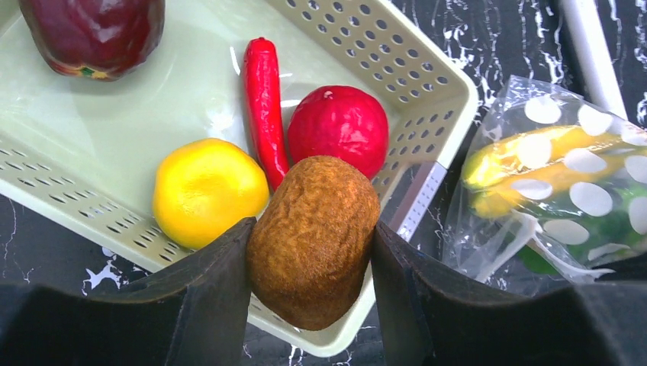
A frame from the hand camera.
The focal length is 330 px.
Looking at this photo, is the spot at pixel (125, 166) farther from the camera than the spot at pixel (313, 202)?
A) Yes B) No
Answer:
A
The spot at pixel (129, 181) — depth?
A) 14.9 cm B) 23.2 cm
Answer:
B
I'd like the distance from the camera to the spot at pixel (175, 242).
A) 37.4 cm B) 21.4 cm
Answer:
B
